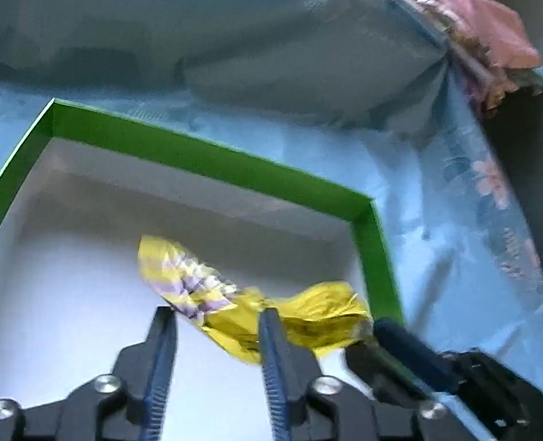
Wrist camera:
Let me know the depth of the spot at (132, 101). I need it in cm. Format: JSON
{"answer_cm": 33.5}

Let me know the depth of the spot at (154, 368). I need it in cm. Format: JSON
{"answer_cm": 8.1}

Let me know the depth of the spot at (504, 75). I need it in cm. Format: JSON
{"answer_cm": 57.5}

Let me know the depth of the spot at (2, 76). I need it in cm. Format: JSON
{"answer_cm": 27.2}

